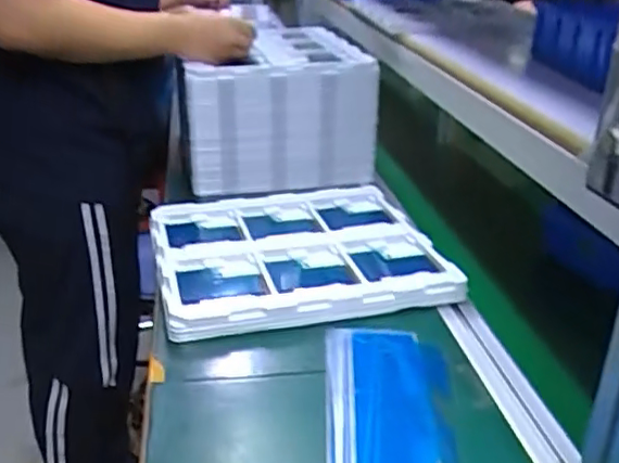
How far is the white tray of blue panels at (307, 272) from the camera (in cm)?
79.4
